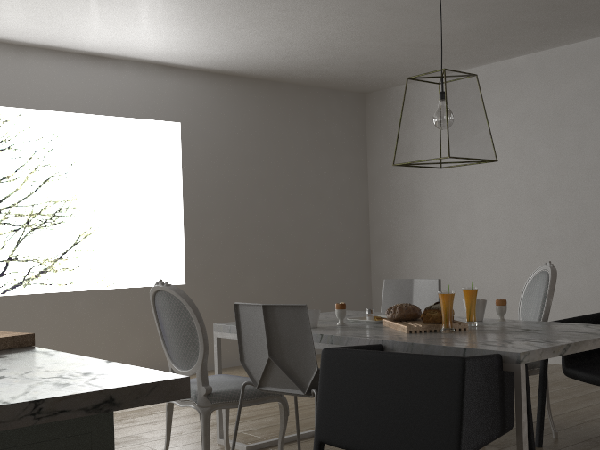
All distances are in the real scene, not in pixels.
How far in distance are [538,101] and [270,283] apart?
2611mm

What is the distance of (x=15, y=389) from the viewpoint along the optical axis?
4.23 feet

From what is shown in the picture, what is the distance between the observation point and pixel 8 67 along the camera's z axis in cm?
537

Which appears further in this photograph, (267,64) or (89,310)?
(267,64)

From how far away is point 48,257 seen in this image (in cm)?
590

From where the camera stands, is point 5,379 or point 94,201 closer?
point 5,379

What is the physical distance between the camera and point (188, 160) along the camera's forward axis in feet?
20.4

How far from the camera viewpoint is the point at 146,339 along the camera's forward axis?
5.92 m

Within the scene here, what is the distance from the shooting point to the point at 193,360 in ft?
10.5

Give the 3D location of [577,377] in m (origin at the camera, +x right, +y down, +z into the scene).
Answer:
(1.26, 0.69, 3.53)

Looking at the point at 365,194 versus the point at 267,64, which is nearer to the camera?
the point at 267,64

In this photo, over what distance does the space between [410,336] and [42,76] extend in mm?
3615

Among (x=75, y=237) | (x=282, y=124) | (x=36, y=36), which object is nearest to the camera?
(x=36, y=36)

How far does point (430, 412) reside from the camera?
241 centimetres

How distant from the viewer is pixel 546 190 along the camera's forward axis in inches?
234

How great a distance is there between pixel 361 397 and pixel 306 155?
14.9 ft

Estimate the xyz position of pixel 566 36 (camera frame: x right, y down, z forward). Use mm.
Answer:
(1883, -1335, 5551)

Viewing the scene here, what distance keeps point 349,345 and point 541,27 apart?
3.19 metres

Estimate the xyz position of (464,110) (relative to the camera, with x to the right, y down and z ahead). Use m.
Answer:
(0.66, -0.46, 3.15)

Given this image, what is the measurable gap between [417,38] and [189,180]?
2057 millimetres

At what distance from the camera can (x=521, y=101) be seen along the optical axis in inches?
241

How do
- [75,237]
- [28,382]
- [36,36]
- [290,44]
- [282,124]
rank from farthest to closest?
[282,124]
[75,237]
[290,44]
[36,36]
[28,382]

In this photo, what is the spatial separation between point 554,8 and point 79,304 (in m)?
3.74
